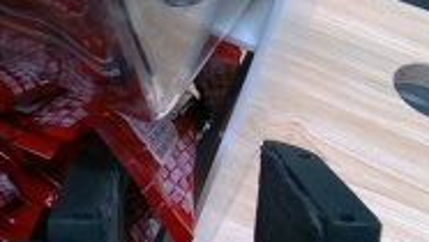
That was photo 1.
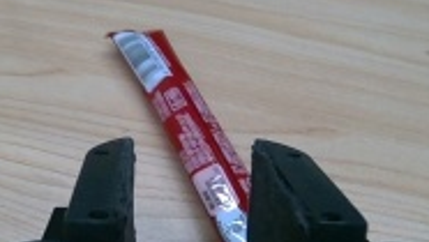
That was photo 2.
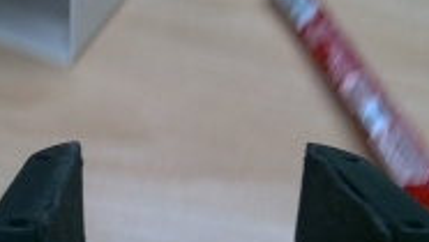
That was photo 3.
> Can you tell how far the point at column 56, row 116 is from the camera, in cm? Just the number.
20.9
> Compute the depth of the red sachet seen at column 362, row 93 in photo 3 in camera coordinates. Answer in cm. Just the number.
22.7
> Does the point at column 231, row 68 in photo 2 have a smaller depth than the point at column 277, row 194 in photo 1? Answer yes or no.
No
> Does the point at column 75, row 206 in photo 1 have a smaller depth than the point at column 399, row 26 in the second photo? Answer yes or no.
Yes
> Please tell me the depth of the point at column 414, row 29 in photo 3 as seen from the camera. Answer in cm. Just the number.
28.4
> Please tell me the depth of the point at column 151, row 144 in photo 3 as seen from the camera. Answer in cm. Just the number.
20.6
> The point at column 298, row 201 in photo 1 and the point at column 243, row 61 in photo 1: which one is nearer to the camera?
point at column 298, row 201 in photo 1
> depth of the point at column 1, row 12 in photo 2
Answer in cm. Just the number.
22.9
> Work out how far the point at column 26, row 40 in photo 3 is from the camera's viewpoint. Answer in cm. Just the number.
23.8
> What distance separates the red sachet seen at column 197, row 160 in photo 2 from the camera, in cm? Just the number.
17.5
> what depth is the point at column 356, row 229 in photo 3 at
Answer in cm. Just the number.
8.4
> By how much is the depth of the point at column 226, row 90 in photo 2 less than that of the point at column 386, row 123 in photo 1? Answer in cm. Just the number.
8.0
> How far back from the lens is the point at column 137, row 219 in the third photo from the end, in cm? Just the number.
9.6
